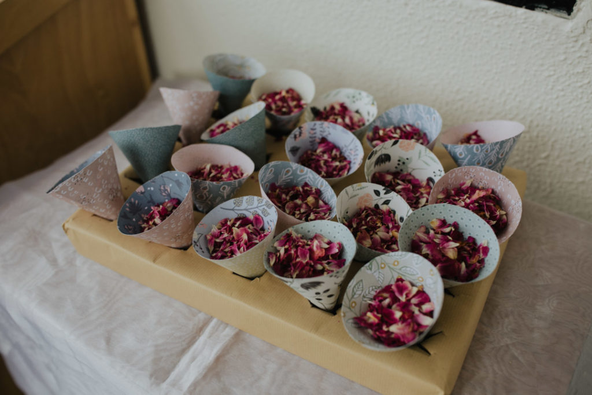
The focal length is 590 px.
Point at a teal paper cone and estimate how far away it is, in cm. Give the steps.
Pixel: (147, 148)
Opposite edges: (117, 146), (172, 150)
Apparent size = √((172 − 117)² + (150 − 146)²) = 55 px
Real size ≈ 5.5 cm
Distance = focal length × real size ÷ apparent size = 590 × 5.5 ÷ 55 = 59.0 cm
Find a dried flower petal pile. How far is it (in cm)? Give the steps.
Pixel: (398, 314)
Opposite edges: (367, 329), (429, 298)
Apparent size = √((429 − 367)² + (329 − 298)²) = 69 px
Real size ≈ 5.1 cm
Distance = focal length × real size ÷ apparent size = 590 × 5.1 ÷ 69 = 43.6 cm
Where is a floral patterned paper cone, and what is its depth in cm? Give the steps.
Pixel: (383, 279)
Opposite edges: (343, 324), (430, 264)
Apparent size = √((430 − 343)² + (324 − 264)²) = 106 px
Real size ≈ 8.1 cm
Distance = focal length × real size ÷ apparent size = 590 × 8.1 ÷ 106 = 45.1 cm
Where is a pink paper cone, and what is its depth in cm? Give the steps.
Pixel: (190, 110)
Opposite edges: (181, 89), (200, 140)
Apparent size = √((200 − 181)² + (140 − 89)²) = 54 px
Real size ≈ 5.8 cm
Distance = focal length × real size ÷ apparent size = 590 × 5.8 ÷ 54 = 63.4 cm
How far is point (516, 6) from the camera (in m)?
0.588
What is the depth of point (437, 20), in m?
0.640
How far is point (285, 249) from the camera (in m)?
0.476
